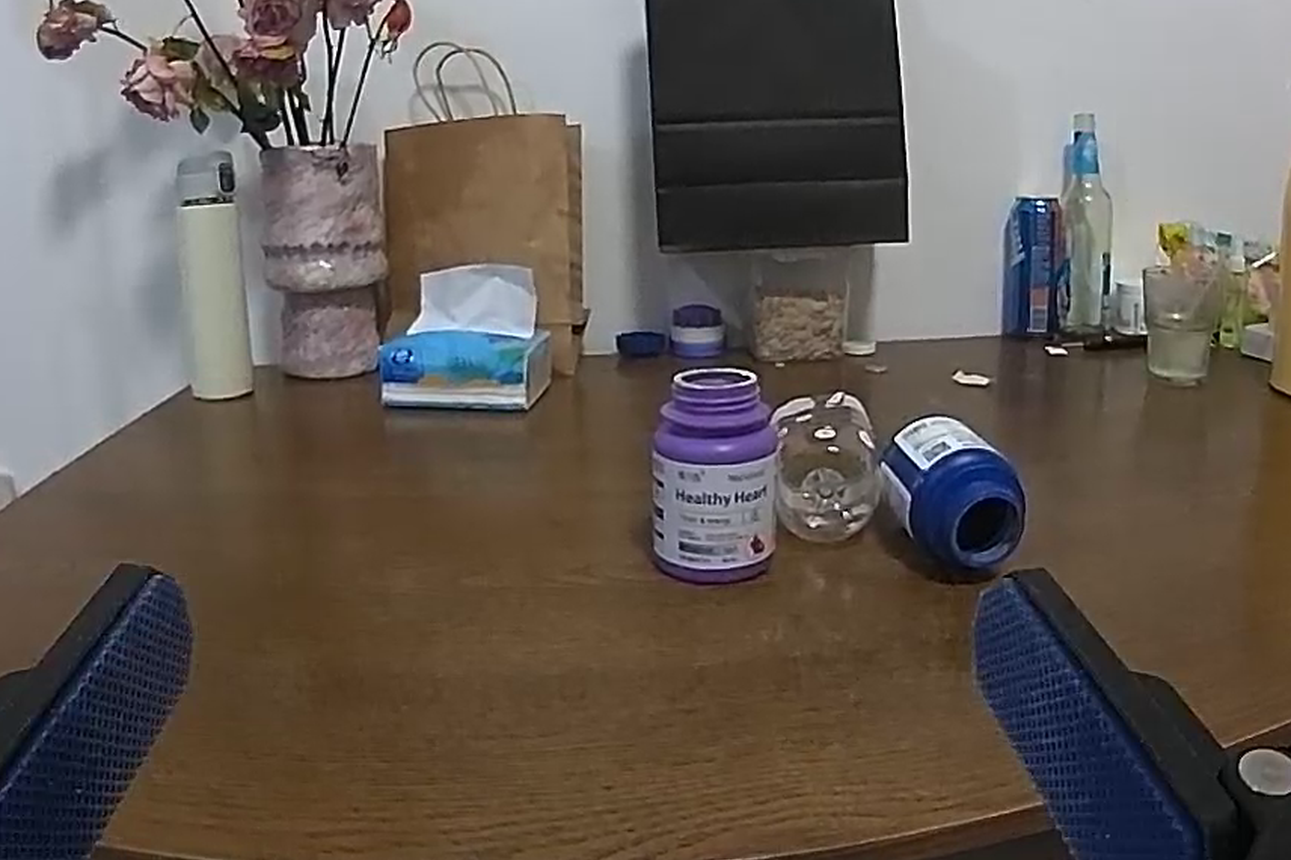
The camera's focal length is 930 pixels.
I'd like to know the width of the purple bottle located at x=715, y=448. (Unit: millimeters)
approximately 59mm
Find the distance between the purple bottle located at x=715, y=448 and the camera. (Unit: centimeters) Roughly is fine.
approximately 44cm
